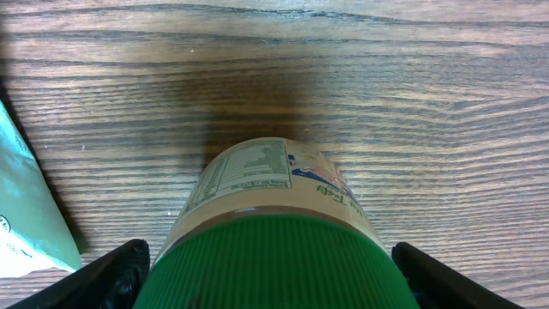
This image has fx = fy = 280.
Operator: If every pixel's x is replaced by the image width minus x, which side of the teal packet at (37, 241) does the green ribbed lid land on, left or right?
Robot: left
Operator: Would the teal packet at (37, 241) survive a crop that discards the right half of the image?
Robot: yes
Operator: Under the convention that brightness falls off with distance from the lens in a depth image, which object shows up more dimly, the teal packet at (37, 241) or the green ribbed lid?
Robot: the teal packet
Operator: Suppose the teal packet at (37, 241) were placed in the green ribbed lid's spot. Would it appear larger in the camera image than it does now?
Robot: yes
